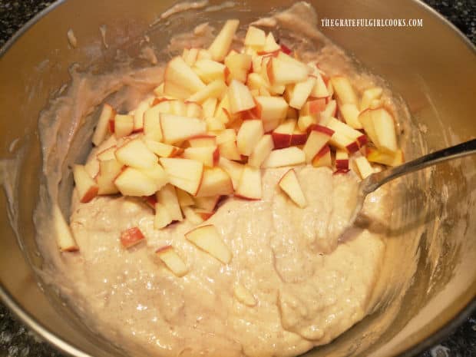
width of the chopped apple pile? -> ~169 millimetres
Checking: how far is the apple piece with red skin seen at (x=63, y=232) from my camera right now? -> ~284 millimetres
Tell me how wide the diced apple seen at (x=210, y=242) is. -> ~11 millimetres
What distance separates the diced apple seen at (x=210, y=242) from the camera? -> ~280 millimetres
Say the depth of the chopped apple pile. -> ~298 millimetres
